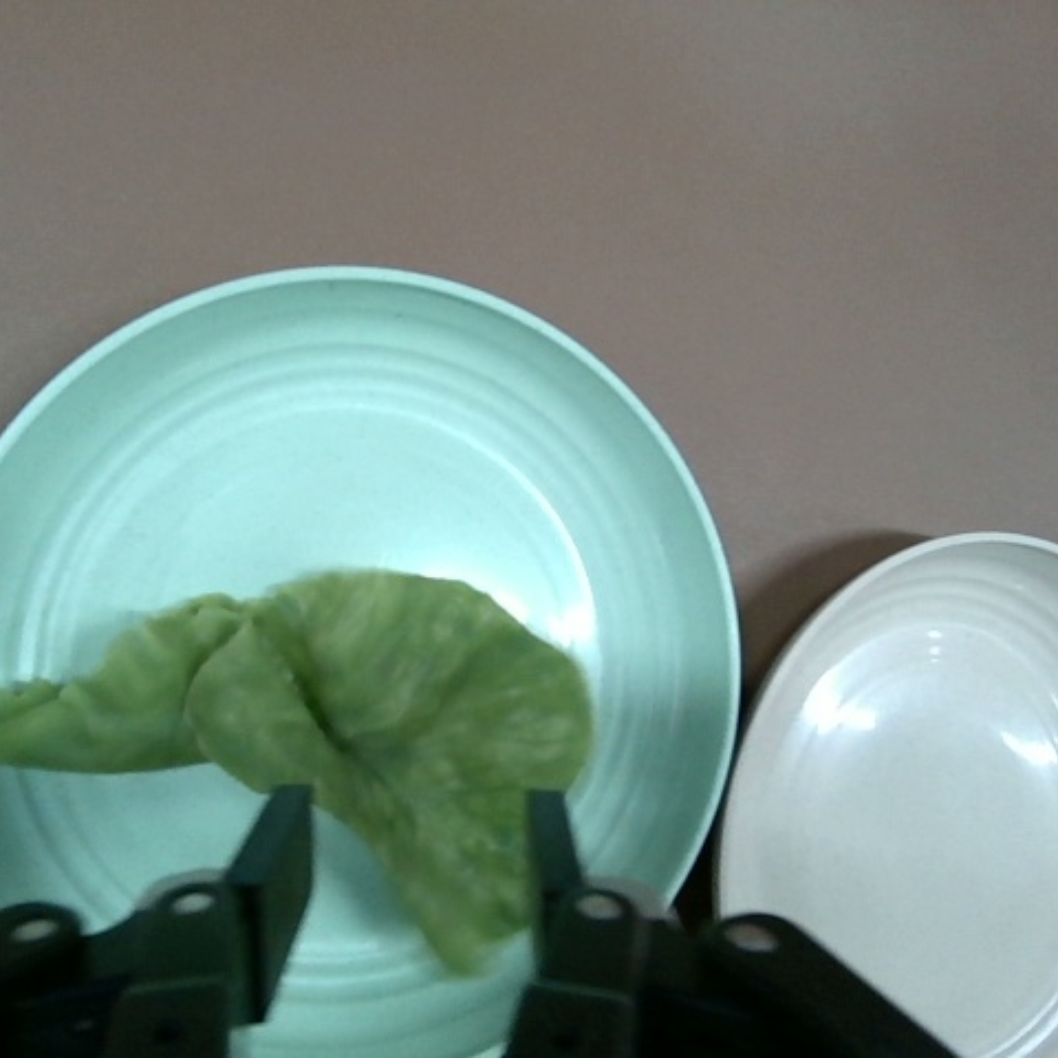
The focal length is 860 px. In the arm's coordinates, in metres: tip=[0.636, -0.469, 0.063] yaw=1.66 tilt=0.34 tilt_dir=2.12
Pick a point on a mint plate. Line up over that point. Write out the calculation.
Mint plate: at (89, 463)
Where the gripper would land: (372, 804)
Offset right in the image ≈ -0.066 m
Offset up in the image ≈ 0.084 m
Image right, in the arm's axes = (cos(yaw), sin(yaw)) = (cos(1.66), sin(1.66)) = (-0.089, 0.996)
Image up, in the arm's axes = (-sin(yaw), cos(yaw)) = (-0.996, -0.089)
Move = offset right × image right + offset up × image up = -0.066 × (-0.089, 0.996) + 0.084 × (-0.996, -0.089) = (-0.078, -0.073) m
Target = tip + move = (0.636, -0.469) + (-0.078, -0.073) = (0.558, -0.542) m
Distance to move = √((-0.078)² + (-0.073)²) = 0.107 m
Lined up already (within 0.02 m)? 0.107 ≥ 0.02, so no
